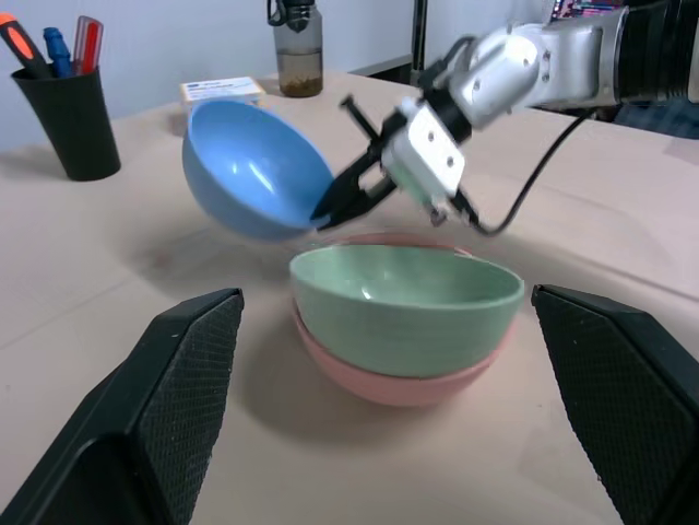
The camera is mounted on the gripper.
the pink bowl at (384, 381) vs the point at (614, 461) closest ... The point at (614, 461)
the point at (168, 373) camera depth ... 0.064 m
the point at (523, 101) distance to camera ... 0.309 m
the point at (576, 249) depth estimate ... 0.396 m
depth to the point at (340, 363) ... 0.221 m
